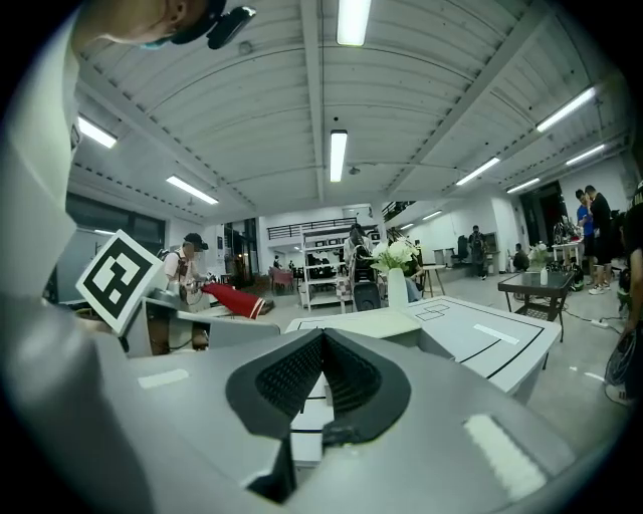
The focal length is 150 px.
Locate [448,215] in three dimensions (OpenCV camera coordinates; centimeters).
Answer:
(376.5, -114.8, 370.6)

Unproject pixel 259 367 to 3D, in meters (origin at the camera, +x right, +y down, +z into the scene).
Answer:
(-0.027, 0.050, 0.055)

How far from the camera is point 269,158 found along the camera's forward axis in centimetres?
218.2

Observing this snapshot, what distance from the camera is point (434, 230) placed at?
4.05 metres

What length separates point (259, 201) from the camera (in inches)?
141.93

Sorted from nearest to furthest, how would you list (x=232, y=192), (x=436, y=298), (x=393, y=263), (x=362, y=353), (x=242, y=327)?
(x=362, y=353) < (x=242, y=327) < (x=393, y=263) < (x=436, y=298) < (x=232, y=192)

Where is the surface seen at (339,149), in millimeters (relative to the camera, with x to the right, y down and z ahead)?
(219, -1379, 1764)

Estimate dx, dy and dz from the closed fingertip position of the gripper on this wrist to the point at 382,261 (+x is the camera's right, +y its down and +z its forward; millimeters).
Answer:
(236, -23, 452)

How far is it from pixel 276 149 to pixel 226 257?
3.35 meters

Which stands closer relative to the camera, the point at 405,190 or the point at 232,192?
the point at 232,192

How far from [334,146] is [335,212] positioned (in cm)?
235.7

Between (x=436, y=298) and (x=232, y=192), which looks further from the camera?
(x=232, y=192)

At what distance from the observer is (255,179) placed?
8.745ft

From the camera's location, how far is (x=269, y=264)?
3.99 meters

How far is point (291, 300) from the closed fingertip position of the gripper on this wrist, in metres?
4.11

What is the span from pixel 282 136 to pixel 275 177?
40.16 inches

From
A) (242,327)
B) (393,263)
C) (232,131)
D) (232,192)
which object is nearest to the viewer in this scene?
(242,327)

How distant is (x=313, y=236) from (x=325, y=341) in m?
3.55

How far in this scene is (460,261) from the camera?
343.8cm

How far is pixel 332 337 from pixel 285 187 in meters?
3.52

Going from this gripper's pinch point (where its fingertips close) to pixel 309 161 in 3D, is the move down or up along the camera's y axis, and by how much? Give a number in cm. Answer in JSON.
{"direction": "up", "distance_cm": 167.9}

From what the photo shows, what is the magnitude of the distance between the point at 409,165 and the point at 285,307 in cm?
411.0

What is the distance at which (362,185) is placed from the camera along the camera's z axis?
3450 millimetres

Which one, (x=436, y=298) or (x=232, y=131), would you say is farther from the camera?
(x=232, y=131)

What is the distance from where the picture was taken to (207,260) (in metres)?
3.63

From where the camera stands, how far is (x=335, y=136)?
1.53 m

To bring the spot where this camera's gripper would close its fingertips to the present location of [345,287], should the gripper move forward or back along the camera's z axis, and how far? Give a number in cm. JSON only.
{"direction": "forward", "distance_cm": 198.5}
